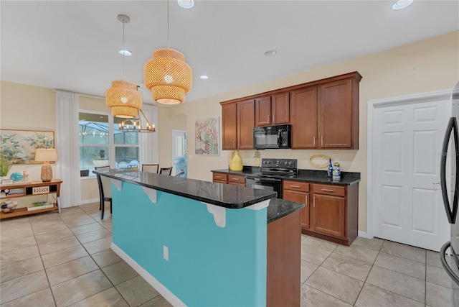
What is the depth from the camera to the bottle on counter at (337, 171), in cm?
327.3
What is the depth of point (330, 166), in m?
3.433
